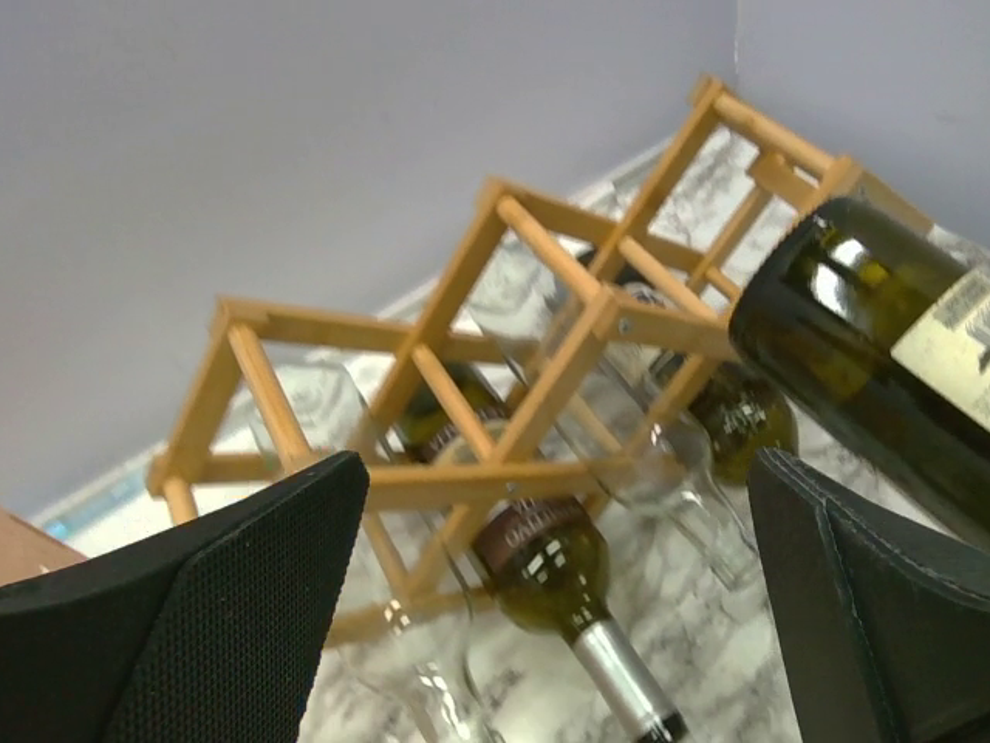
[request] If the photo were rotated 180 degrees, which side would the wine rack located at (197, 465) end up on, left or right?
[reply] Right
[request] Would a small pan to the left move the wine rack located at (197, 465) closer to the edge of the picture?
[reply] No
